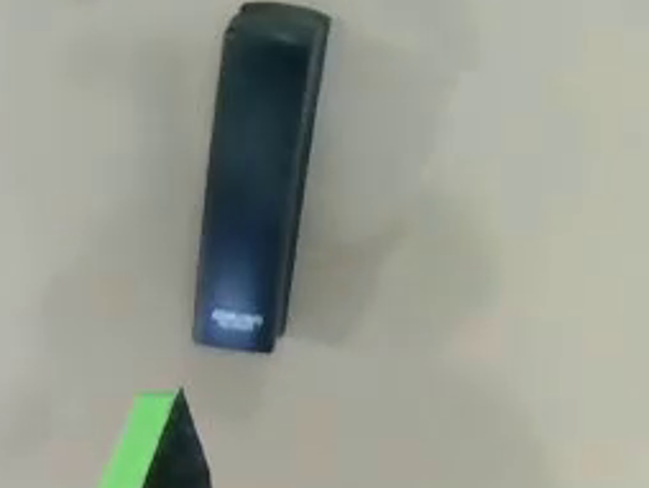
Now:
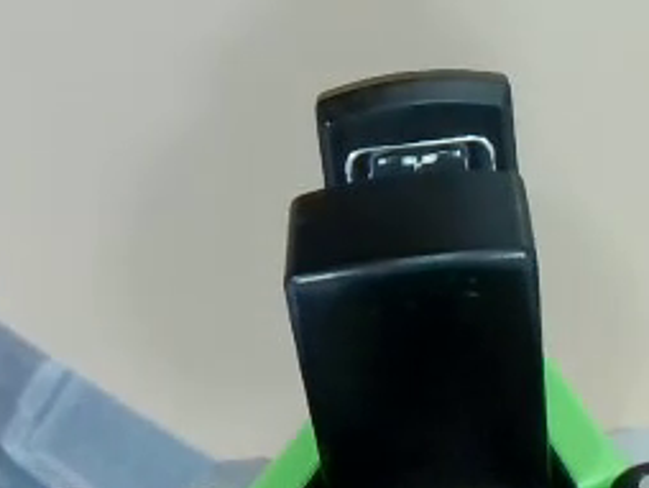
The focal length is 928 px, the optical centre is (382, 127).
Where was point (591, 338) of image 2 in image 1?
out of view
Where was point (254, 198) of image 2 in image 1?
[320, 444]
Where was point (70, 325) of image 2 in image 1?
out of view
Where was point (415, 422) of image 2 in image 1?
moved
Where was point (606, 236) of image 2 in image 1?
out of view
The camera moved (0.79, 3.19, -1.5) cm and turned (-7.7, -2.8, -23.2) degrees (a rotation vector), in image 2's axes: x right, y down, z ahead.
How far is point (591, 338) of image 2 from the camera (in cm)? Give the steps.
Same point in image 1: out of view, so can't triangulate
Estimated depth ≈ 37.9 cm
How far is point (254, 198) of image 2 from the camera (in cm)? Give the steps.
Same point in image 1: (320, 444)
Lens distortion: too large to triangulate
Estimated depth ≈ 37.3 cm
